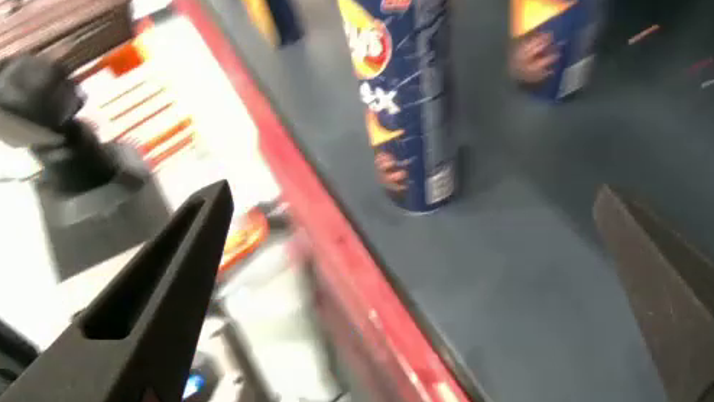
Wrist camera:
From the look of it, point [690, 152] is 0.370 meters from the camera.
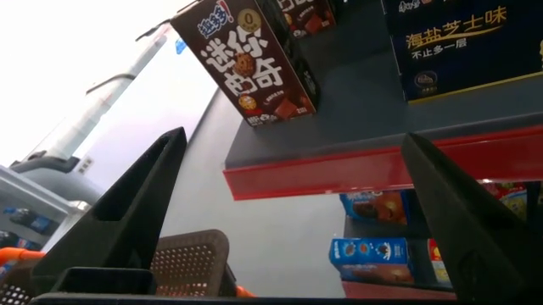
From the look of it, the brown perforated plastic basket seen at [191, 263] is 0.365 meters from the camera.
